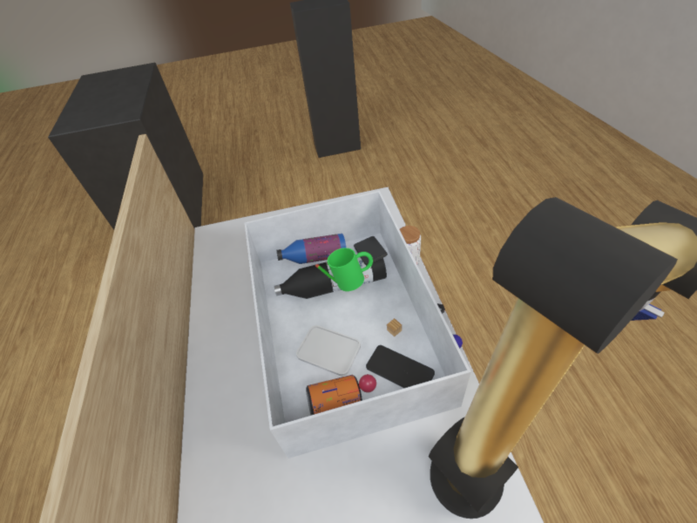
* **relative depth pixel <36, 301> wrt the ball at <368, 383> (inches):** 59.5
* **estimated depth of the tray at <328, 349> (inches):** 41.3
* **more remote of the phone at <398, 368> and pixel <341, 230>:** pixel <341, 230>
* **excess range of pixel <118, 249> relative to pixel <586, 288> (inches):** 19.7
* **pixel <467, 507> ↔ the tray at <328, 349> distance (inches):** 18.0
